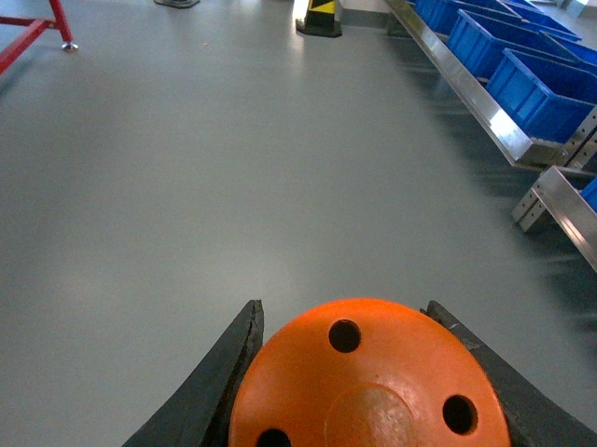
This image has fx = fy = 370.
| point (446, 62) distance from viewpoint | 1.8 m |
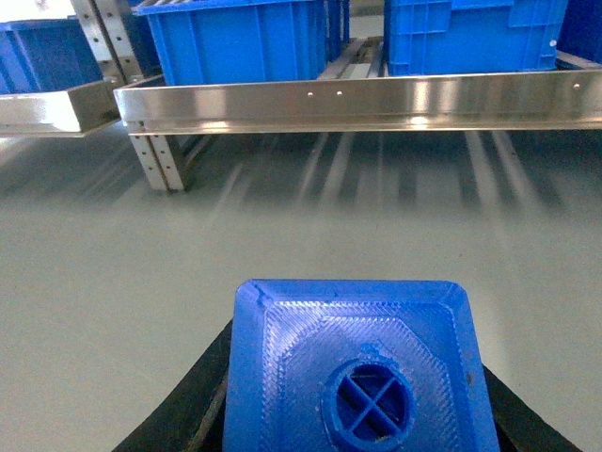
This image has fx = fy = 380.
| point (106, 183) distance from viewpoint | 1.3 m |
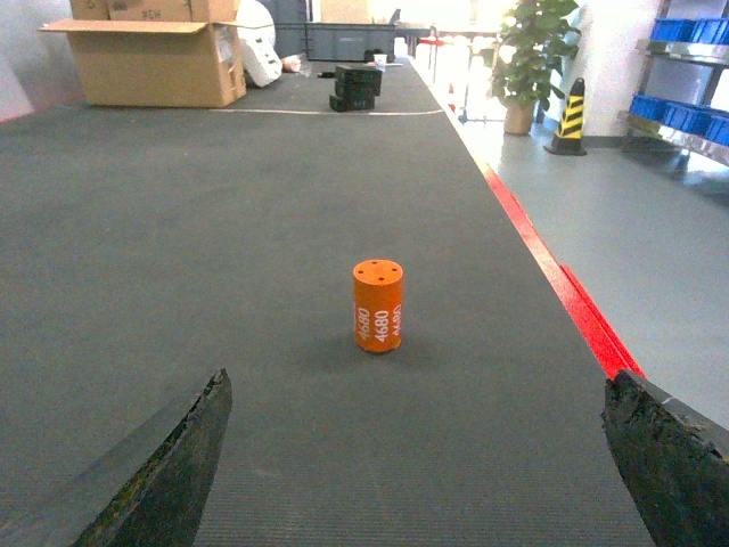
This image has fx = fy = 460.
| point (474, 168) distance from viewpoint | 1.0 m |
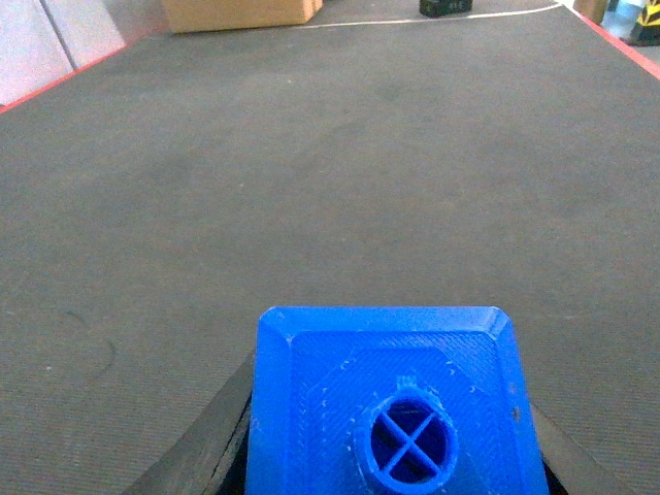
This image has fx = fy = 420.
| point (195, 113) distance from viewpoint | 0.8 m |
